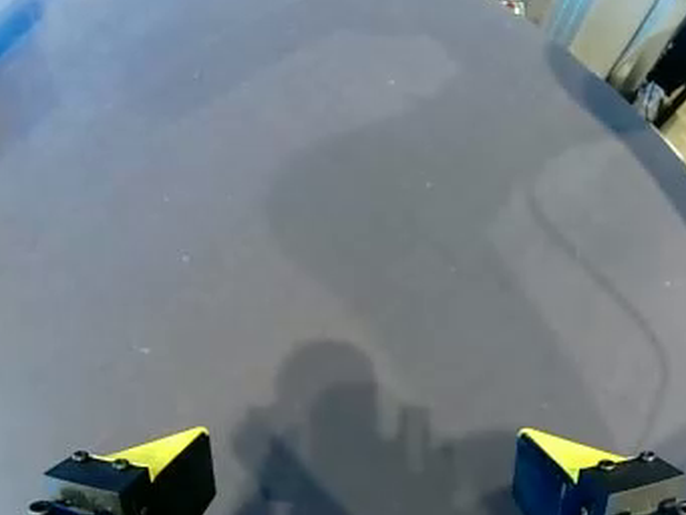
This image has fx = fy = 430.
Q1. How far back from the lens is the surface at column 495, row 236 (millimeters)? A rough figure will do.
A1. 330 mm

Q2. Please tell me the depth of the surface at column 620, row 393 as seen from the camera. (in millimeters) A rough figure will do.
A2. 282 mm

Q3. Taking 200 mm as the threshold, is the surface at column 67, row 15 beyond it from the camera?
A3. yes

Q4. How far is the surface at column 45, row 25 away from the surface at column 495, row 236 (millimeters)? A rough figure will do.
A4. 695 mm

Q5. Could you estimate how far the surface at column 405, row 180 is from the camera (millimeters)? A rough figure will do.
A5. 349 mm

